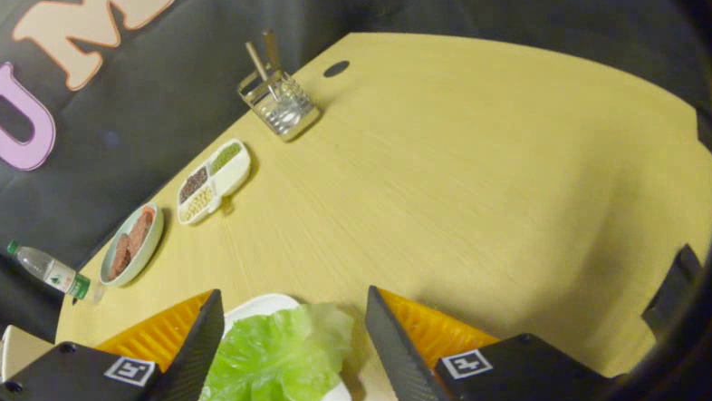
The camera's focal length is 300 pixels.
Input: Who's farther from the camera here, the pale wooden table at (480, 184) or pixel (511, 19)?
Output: Pixel (511, 19) is the more distant one.
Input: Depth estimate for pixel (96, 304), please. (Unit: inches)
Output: Roughly 15.3 in.
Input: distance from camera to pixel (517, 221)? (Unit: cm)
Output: About 18.5 cm from the camera.
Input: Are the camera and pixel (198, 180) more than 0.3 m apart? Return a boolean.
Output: True
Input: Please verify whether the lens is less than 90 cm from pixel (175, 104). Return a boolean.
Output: True
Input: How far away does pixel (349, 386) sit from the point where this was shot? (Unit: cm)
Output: Close to 16.0 cm.
